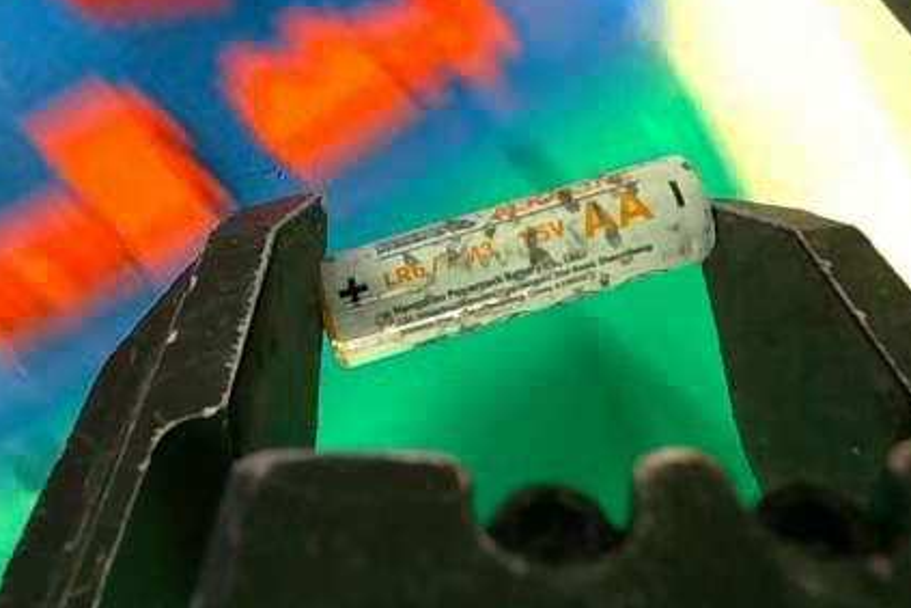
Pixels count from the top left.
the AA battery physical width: 13mm.
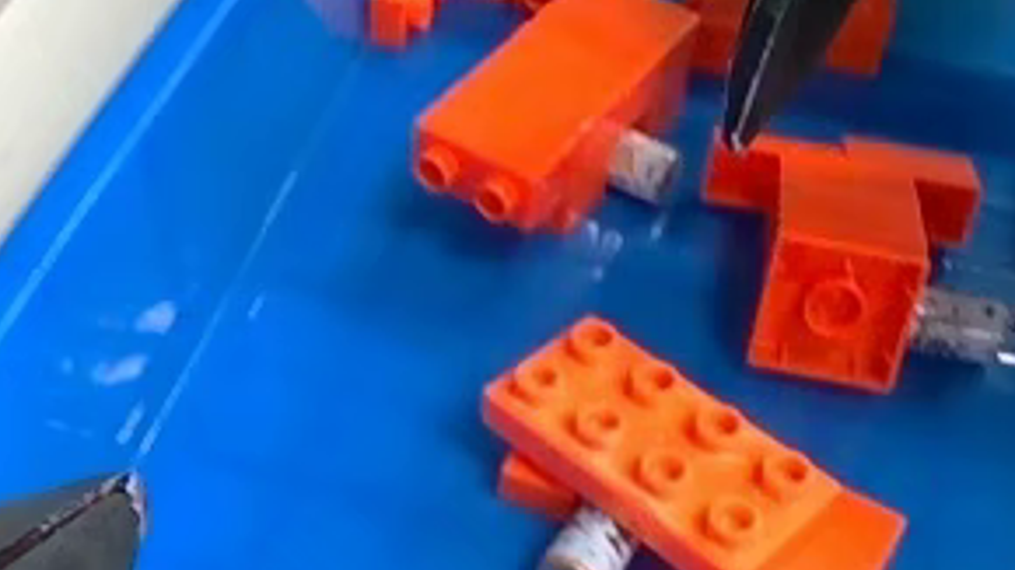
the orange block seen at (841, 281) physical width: 29mm.
